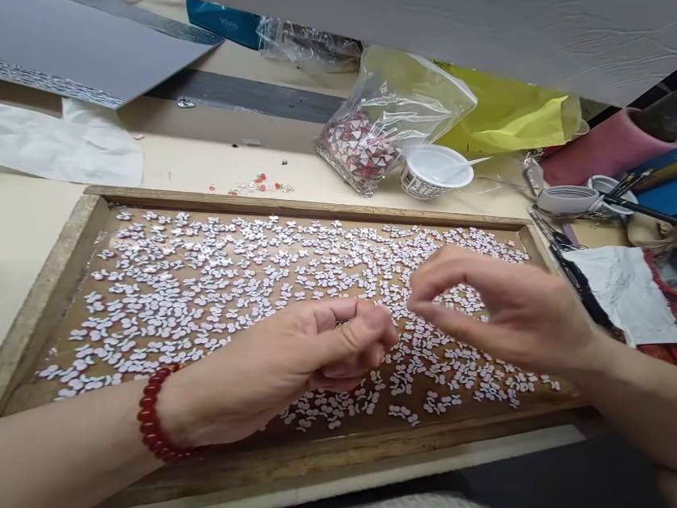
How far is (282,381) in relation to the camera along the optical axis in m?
0.123

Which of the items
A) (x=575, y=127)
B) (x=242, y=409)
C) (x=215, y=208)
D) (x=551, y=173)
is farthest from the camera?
(x=551, y=173)

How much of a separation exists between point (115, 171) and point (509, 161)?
522 mm

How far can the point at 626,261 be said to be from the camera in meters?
0.310

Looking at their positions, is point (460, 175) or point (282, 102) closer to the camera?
point (460, 175)

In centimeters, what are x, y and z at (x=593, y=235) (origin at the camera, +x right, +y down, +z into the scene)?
(37.5, -3.8, 35.0)

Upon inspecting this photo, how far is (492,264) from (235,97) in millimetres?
417

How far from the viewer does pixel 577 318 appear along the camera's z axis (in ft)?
0.387

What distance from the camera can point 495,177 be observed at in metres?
0.377

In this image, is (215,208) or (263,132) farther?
(263,132)

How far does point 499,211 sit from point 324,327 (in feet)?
1.105

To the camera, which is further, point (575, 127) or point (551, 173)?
point (551, 173)

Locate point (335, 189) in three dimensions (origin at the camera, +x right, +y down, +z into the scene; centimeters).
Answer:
(-0.3, -10.3, 30.7)

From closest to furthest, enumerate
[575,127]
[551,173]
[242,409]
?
[242,409], [575,127], [551,173]

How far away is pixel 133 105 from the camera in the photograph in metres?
0.308

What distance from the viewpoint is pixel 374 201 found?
1.008 feet

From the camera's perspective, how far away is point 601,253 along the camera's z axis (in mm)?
304

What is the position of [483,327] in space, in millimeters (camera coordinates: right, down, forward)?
(77, 51, 133)

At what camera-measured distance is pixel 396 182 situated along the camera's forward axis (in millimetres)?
339

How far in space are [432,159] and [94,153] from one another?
0.358m

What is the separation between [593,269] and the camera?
290 mm

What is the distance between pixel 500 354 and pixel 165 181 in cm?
33.7

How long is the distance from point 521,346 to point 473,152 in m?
0.363
